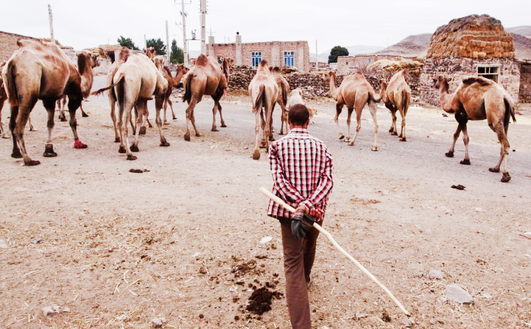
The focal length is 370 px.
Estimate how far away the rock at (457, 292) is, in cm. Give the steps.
Endpoints: (445, 287), (473, 302)
Actual size ≈ 27.8 cm
Size in pixels = √((473 - 445)² + (302 - 287)²) = 32 px
Depth = focal length · actual size / size in pixels = 370 · 27.8 / 32 = 321.4 cm
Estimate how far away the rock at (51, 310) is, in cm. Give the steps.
Endpoints: (43, 312), (59, 308)
Actual size ≈ 13.7 cm
Size in pixels = √((59 - 43)² + (312 - 308)²) = 16 px
Depth = focal length · actual size / size in pixels = 370 · 13.7 / 16 = 316.8 cm
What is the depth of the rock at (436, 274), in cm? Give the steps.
Endpoints: (428, 275), (442, 275)
Actual size ≈ 13.4 cm
Size in pixels = 442 - 428 = 14 px
Depth = focal length · actual size / size in pixels = 370 · 13.4 / 14 = 354.1 cm
